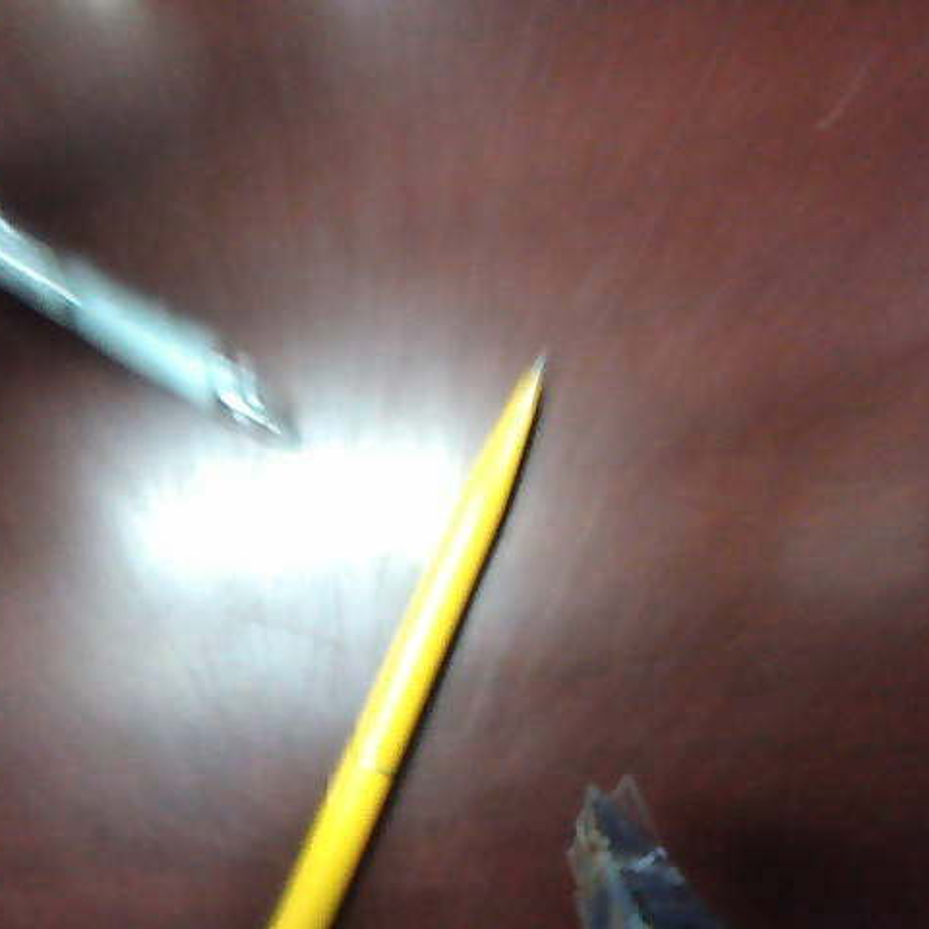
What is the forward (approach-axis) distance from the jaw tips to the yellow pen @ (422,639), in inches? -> 2.4 inches.
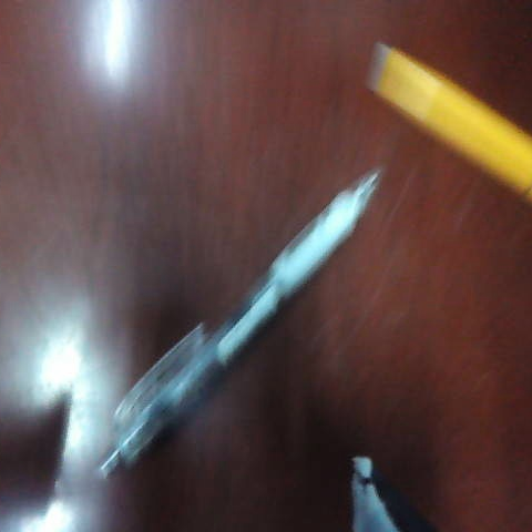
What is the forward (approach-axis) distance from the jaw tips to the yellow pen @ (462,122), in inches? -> 5.5 inches.
